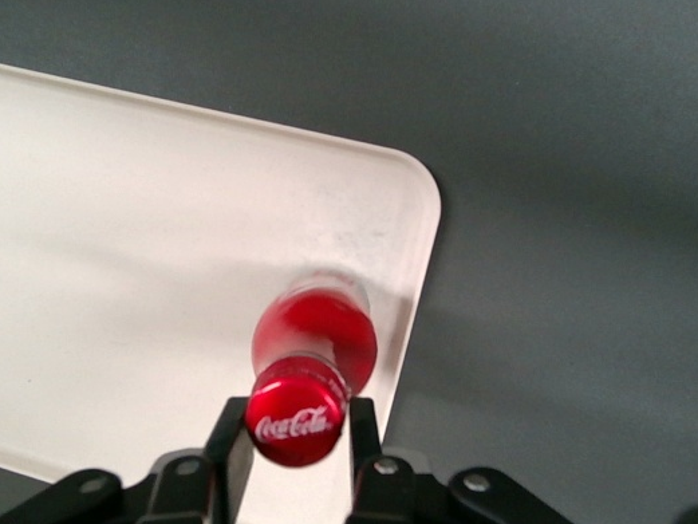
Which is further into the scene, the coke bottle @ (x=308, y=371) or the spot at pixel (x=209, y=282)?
Given the coke bottle @ (x=308, y=371) and the spot at pixel (x=209, y=282), the farther one from the lens is the spot at pixel (x=209, y=282).
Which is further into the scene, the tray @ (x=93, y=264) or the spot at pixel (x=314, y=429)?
Given the tray @ (x=93, y=264) and the spot at pixel (x=314, y=429), the farther one from the lens is the tray @ (x=93, y=264).
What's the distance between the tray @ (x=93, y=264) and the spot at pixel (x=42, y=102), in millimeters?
The direct distance between the tray @ (x=93, y=264) and the spot at pixel (x=42, y=102) works out to 110mm.
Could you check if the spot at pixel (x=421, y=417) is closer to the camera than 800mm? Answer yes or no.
yes
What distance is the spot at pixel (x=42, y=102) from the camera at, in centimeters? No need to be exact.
The range from the camera to the spot at pixel (x=42, y=102) is 32cm.
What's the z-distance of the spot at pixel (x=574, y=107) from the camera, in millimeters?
Along the camera's viewing axis, the spot at pixel (x=574, y=107) is 301mm out.
